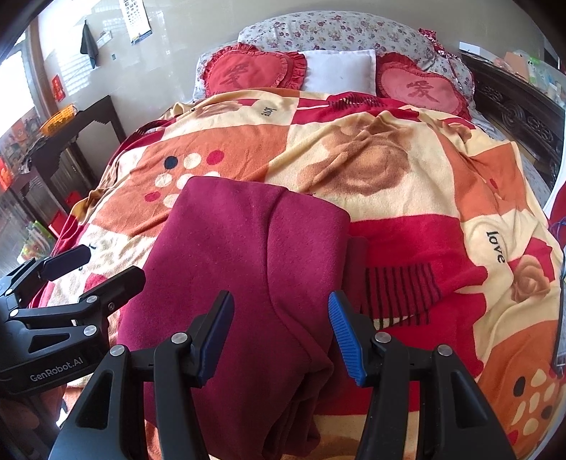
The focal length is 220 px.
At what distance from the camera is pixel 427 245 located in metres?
0.21

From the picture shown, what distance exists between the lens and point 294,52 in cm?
64.9

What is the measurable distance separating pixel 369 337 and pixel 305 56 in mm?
899

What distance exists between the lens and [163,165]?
36.7cm

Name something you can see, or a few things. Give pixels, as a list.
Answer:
- yellow basket (59, 117)

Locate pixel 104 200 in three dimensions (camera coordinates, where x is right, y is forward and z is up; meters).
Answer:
(-0.368, 0.344, 0.066)

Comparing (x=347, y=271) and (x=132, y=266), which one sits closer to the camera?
(x=132, y=266)

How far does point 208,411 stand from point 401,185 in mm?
301

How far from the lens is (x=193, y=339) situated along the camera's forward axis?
74 mm

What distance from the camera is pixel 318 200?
210 millimetres

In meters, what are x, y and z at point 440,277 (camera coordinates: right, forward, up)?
(0.165, 0.185, -0.048)

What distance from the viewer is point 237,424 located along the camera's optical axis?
0.280 ft

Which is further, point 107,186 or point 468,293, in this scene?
point 107,186

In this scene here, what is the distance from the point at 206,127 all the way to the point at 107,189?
27.9 centimetres

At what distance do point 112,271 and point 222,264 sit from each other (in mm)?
217

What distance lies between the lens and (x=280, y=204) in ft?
0.67

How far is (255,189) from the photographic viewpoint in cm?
22.3

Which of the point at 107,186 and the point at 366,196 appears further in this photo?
the point at 107,186
